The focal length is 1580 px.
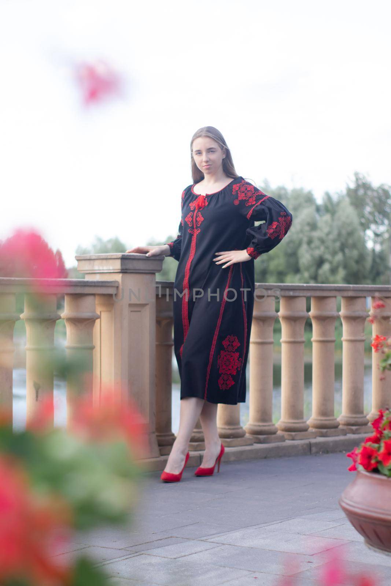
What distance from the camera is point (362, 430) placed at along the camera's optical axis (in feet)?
39.7

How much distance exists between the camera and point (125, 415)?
100 centimetres

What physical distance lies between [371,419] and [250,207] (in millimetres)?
3622

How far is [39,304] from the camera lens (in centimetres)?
125

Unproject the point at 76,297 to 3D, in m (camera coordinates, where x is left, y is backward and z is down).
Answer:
(0.71, -9.37, 0.03)

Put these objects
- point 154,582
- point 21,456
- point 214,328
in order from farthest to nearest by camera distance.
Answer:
point 214,328 → point 154,582 → point 21,456

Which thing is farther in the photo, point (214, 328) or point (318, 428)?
point (318, 428)

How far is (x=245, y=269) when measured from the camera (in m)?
9.45

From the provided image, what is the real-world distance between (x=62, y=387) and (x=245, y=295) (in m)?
8.31

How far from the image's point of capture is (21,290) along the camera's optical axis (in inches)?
49.1

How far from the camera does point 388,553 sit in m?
5.07

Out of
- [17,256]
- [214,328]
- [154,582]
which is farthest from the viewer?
[214,328]

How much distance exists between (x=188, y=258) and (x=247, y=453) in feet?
6.54

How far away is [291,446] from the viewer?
11.2m

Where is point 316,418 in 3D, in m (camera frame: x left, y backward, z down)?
(-0.91, -11.78, 0.94)

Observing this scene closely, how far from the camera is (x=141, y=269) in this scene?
9719 millimetres

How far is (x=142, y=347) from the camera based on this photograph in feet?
32.2

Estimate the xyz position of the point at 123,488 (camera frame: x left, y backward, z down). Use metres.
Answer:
(0.04, -0.93, 0.12)

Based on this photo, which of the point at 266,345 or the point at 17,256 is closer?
the point at 17,256

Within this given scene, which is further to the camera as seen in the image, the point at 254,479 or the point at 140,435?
the point at 254,479

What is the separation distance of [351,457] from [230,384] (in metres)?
3.84

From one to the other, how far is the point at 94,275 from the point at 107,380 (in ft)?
3.05

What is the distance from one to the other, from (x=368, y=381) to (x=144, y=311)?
118 feet
